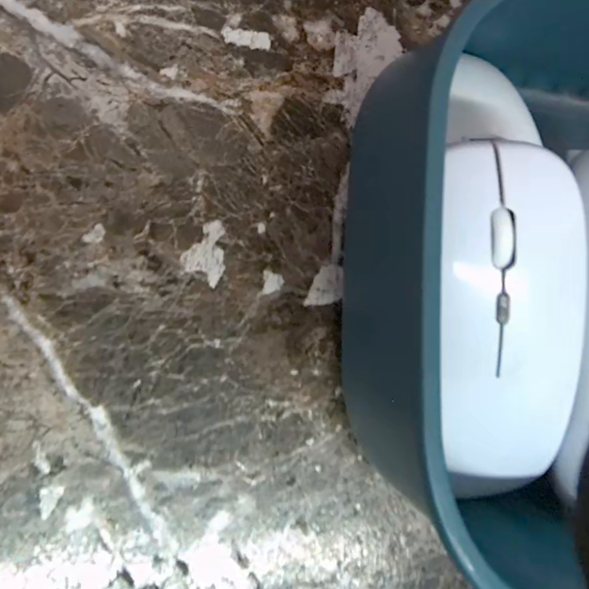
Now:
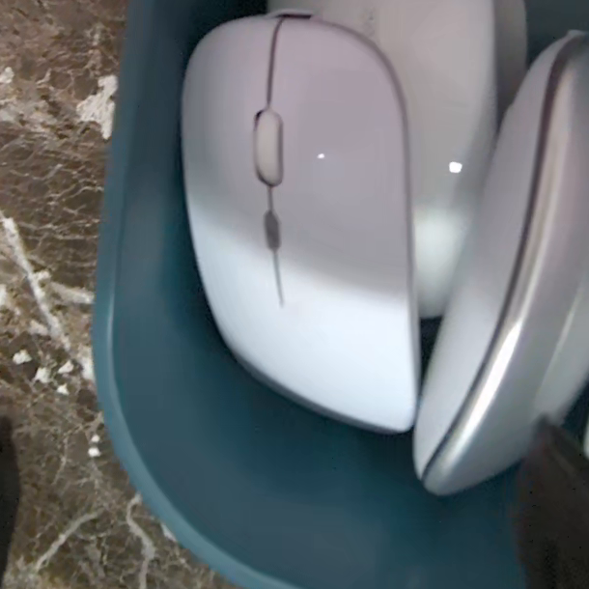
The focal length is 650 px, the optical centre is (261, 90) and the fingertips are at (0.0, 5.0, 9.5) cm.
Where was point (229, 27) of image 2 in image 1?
[457, 150]
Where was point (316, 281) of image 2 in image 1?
[527, 347]
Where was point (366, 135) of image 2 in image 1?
[565, 220]
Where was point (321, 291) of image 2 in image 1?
[531, 354]
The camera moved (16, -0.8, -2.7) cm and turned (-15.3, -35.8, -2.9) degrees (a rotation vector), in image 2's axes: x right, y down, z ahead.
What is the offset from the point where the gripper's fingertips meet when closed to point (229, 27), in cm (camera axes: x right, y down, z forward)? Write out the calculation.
Match in image 1: (457, 150)
Lens distortion: small
With the camera's turn undone = (457, 150) rotated by (15.3, 35.8, 2.9) degrees = (1119, -18)
Shift in x = 1119 - 229 = 890 px
Pixels from centre = 1119 - 261 = 858 px
Depth = (focal length * move right - pixels from centre * move ahead) / shift = (650 * 16 - 858 * (-2.7)) / 890 = (10400 - (-2316.6)) / 890 = 12716.6 / 890 = 14.3 cm
Right of the camera = (x - centre x) * depth / focal length = (229 - 261) * 14.3 / 650 = -0.7 cm
Down from the camera = (y - centre y) * depth / focal length = (27 - 90) * 14.3 / 650 = -1.4 cm
Offset = (right, down, depth) - fingertips = (-0.7, -1.4, 14.3) - (0.0, 5.0, 9.5) = (-0.7, -6.4, 4.8) cm
If I closed now, would that point be between the fingertips? no
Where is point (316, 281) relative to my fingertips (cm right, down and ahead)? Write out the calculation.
Match in image 1: (527, 347)
Lens distortion: small
With the camera's turn undone = (527, 347) rotated by (15.3, 35.8, 2.9) degrees = (1193, 292)
Shift in x = 1193 - 316 = 877 px
Pixels from centre = 1193 - 261 = 932 px
Depth = (focal length * move right - pixels from centre * move ahead) / shift = (650 * 16 - 932 * (-2.7)) / 877 = (10400 - (-2516.4)) / 877 = 12916.4 / 877 = 14.7 cm
Right of the camera: about 1.2 cm
Down from the camera: about 4.1 cm
Offset = (right, down, depth) - fingertips = (1.2, 4.1, 14.7) - (0.0, 5.0, 9.5) = (1.2, -0.9, 5.2) cm
If I closed now, would that point be between the fingertips? no
